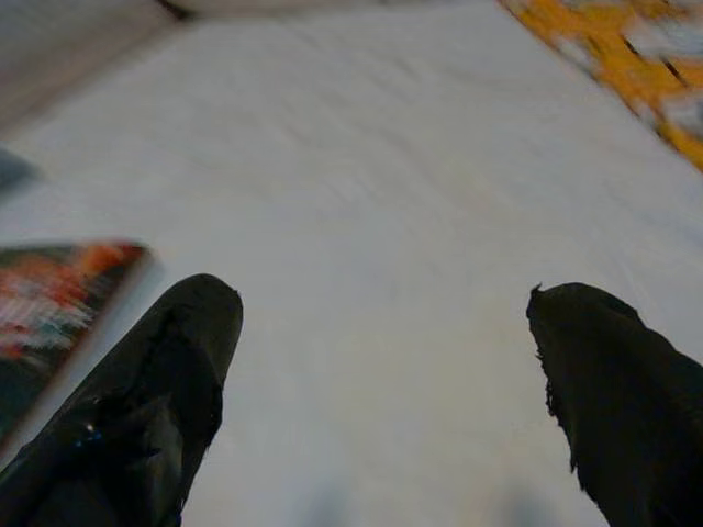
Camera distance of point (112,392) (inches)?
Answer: about 2.4 in
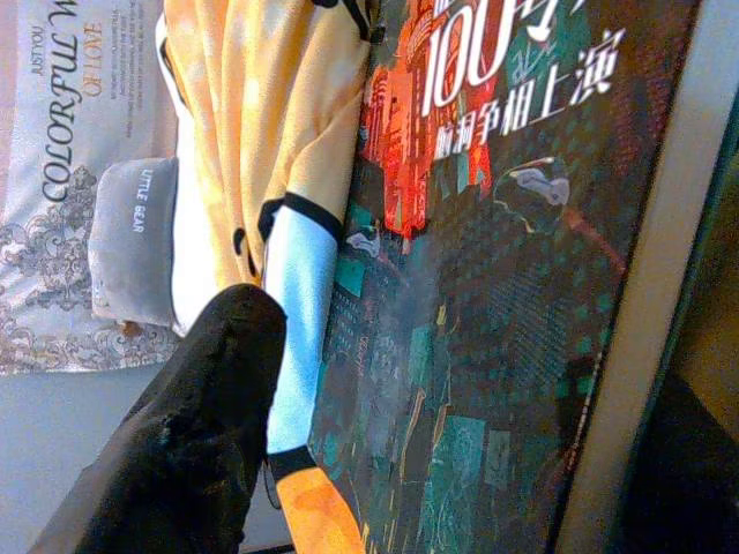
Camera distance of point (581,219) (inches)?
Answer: about 2.7 in
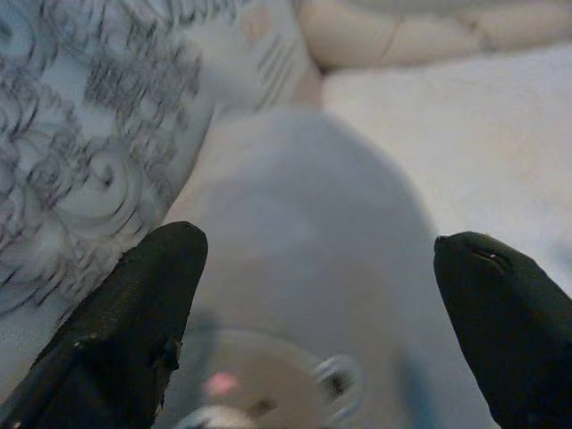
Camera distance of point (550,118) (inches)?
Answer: about 25.5 in
